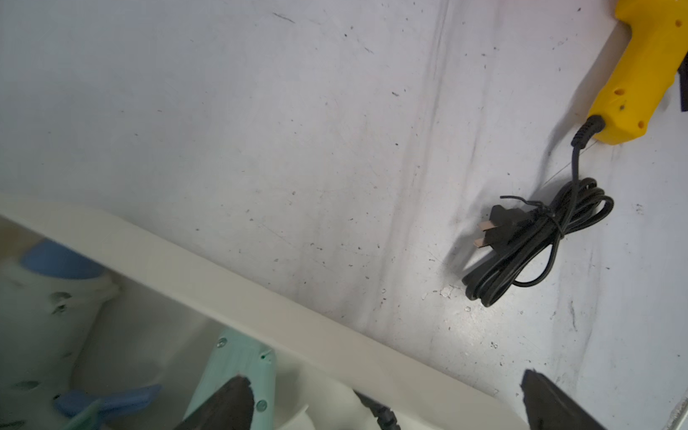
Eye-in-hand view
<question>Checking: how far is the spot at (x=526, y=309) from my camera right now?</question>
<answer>17.2 cm</answer>
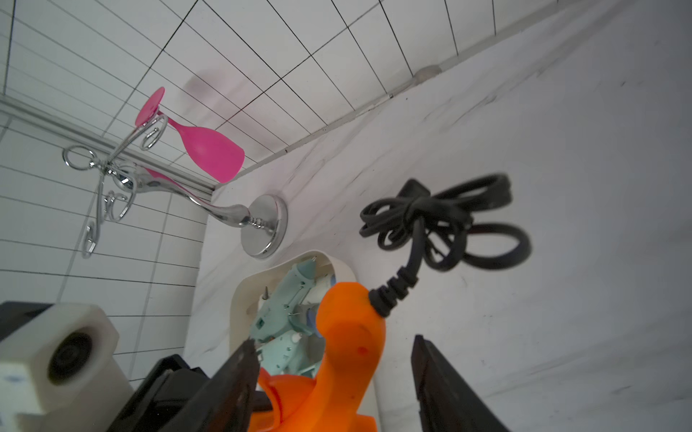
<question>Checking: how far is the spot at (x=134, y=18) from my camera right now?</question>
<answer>37.7 cm</answer>
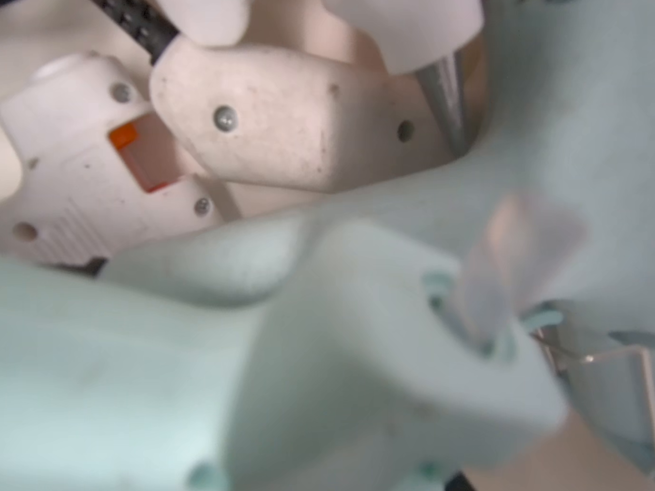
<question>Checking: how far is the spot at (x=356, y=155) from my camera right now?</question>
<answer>8.8 cm</answer>
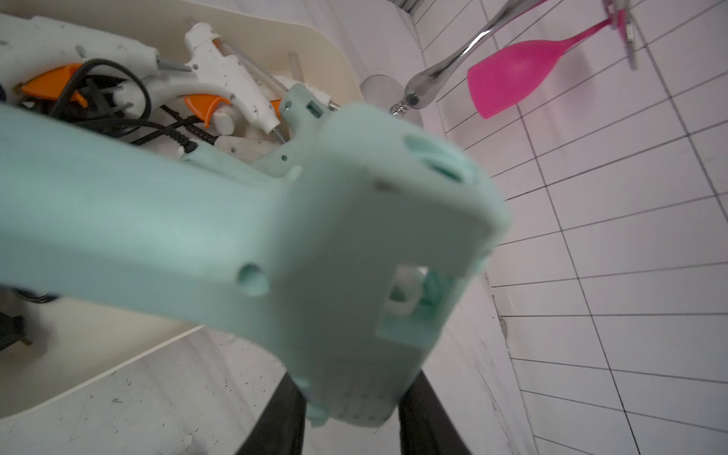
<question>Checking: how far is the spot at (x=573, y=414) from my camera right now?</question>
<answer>43.7 cm</answer>
